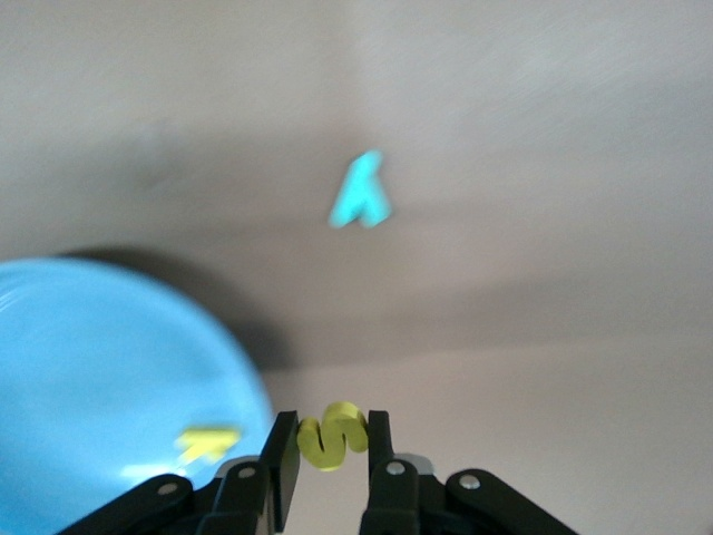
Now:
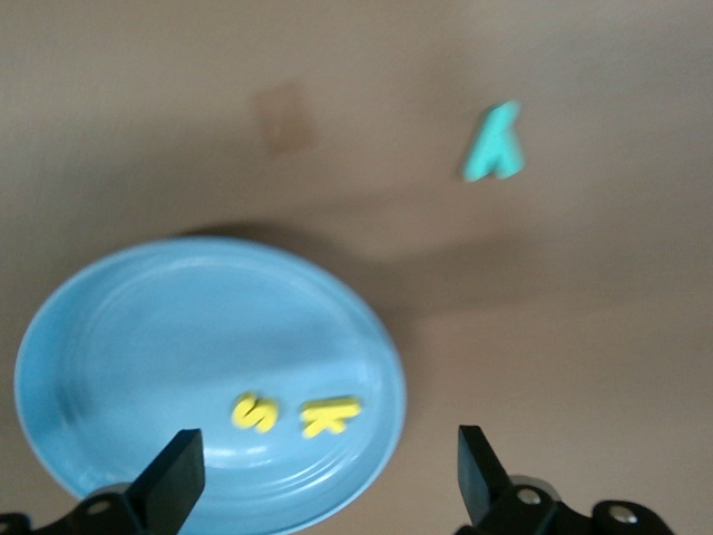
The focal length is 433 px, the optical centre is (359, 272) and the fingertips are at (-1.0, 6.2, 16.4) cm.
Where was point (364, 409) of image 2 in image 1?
[242, 438]
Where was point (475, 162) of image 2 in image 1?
[337, 207]
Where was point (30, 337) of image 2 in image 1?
out of view
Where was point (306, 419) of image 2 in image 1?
[185, 443]
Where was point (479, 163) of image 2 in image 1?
[341, 208]
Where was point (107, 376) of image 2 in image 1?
out of view
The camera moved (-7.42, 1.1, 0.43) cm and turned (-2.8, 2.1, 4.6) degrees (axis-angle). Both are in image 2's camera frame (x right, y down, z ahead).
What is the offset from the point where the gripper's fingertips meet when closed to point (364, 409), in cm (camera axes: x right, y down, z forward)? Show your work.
In image 1: (242, 438)
Lens distortion: small
Corrected for the turn = (242, 438) rotated by (2.8, -2.1, -4.6) degrees = (240, 425)
Shift in x = 240 - 364 = -124 px
Pixels from centre = 240 - 359 = -119 px
Depth = (focal length * move right - pixels from centre * move ahead) / shift = (433 * (-7.42) - (-119) * 0.43) / (-124) = (-3212.86 - (-51.17)) / (-124) = -3161.69 / (-124) = 25.5 cm
Right of the camera = (x - centre x) * depth / focal length = (364 - 359) * 25.5 / 433 = 0.3 cm
Down from the camera = (y - centre y) * depth / focal length = (409 - 272) * 25.5 / 433 = 8.1 cm
From the fingertips = (right, down, depth) - fingertips = (0.3, 8.1, 25.5) - (-1.0, 6.2, 16.4) = (1.3, 1.9, 9.1) cm
If I closed now, would that point be between the fingertips? no
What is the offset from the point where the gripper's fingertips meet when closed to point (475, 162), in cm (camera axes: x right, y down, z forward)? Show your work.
In image 1: (337, 207)
Lens distortion: small
Corrected for the turn = (337, 207) rotated by (2.8, -2.1, -4.6) degrees = (315, 188)
Shift in x = 315 - 475 = -160 px
Pixels from centre = 315 - 359 = -44 px
Depth = (focal length * move right - pixels from centre * move ahead) / shift = (433 * (-7.42) - (-44) * 0.43) / (-160) = (-3212.86 - (-18.92)) / (-160) = -3193.94 / (-160) = 20.0 cm
Right of the camera = (x - centre x) * depth / focal length = (475 - 359) * 20.0 / 433 = 5.4 cm
Down from the camera = (y - centre y) * depth / focal length = (162 - 272) * 20.0 / 433 = -5.1 cm
From the fingertips = (right, down, depth) - fingertips = (5.4, -5.1, 20.0) - (-1.0, 6.2, 16.4) = (6.4, -11.3, 3.6) cm
If I closed now, would that point be between the fingertips? no
